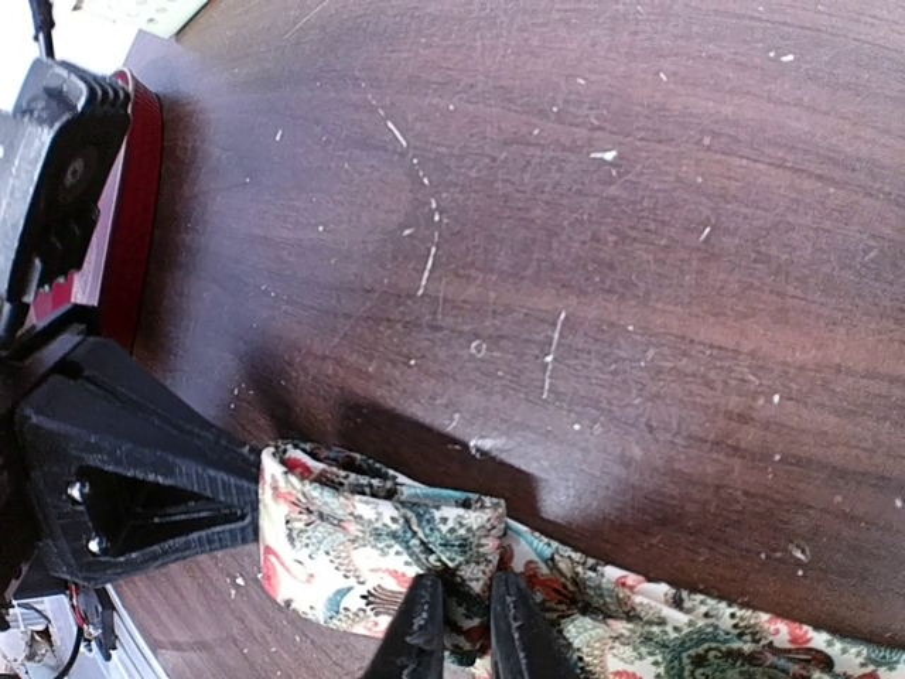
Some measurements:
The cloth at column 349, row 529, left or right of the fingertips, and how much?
2.4 centimetres to the left.
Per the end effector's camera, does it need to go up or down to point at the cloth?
Up.
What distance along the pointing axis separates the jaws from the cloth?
Roughly 0.6 centimetres.
